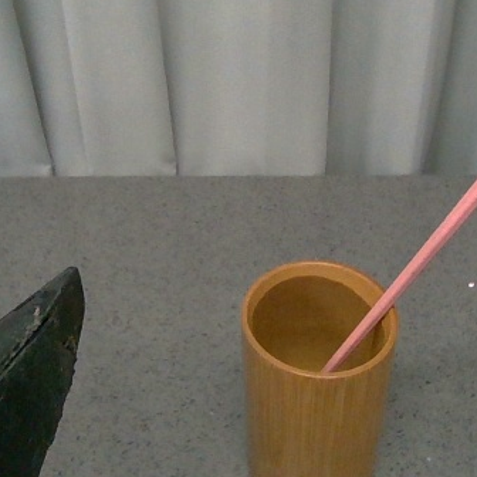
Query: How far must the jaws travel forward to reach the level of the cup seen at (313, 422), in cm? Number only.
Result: 10
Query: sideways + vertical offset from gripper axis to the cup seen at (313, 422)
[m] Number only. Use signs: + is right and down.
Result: [0.02, 0.19]
